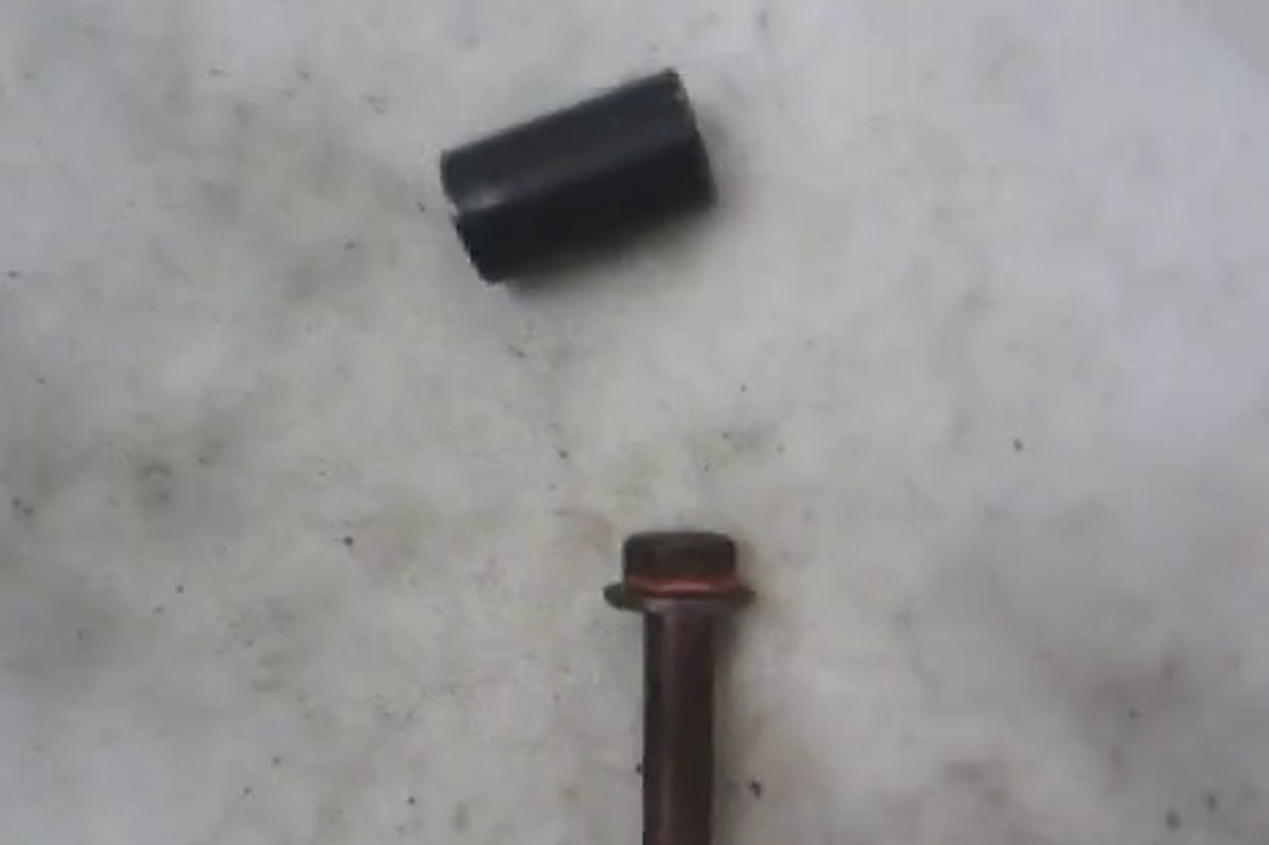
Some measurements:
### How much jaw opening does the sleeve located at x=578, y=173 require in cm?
around 1.8cm

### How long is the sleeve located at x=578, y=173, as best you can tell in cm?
around 3.4cm

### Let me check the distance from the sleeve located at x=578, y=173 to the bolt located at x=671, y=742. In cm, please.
around 7.5cm

